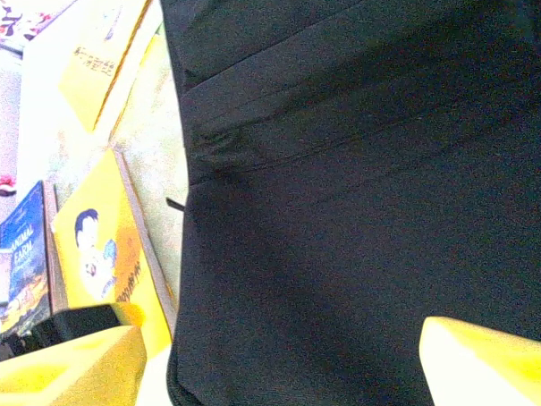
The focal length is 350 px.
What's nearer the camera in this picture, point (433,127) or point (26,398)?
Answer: Looks like point (26,398).
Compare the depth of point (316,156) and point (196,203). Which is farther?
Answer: Point (196,203) is more distant.
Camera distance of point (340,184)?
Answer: It's 20.4 cm away.
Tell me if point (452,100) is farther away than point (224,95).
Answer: Nope
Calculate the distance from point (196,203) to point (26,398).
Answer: 18.9 cm
